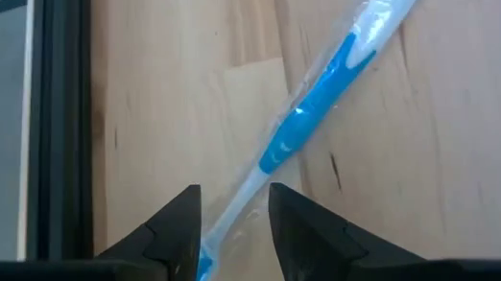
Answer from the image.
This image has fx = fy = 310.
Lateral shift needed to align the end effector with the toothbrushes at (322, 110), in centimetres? right 3.2 cm
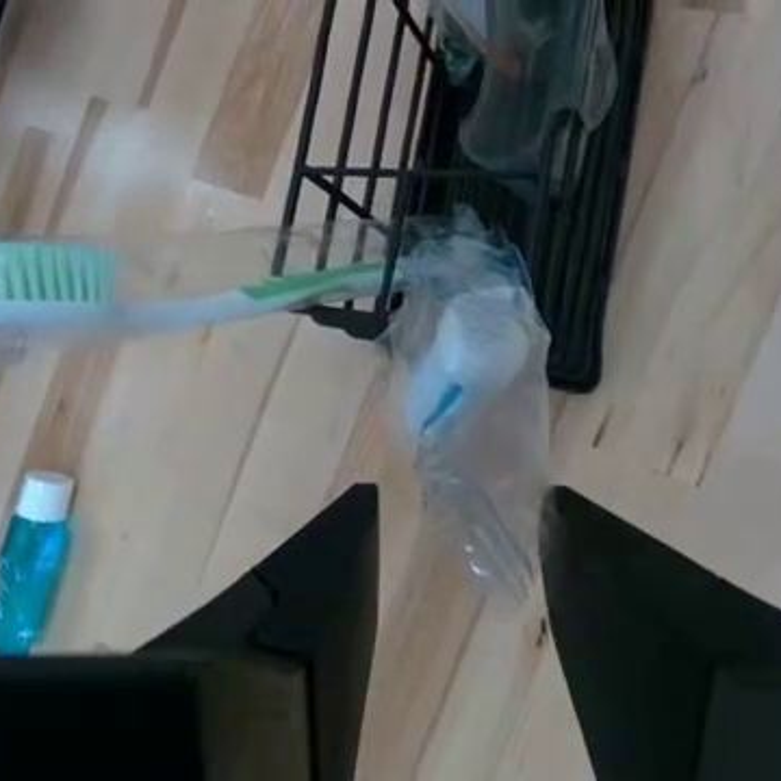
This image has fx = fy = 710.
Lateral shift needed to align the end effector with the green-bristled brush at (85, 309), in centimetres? left 6.8 cm
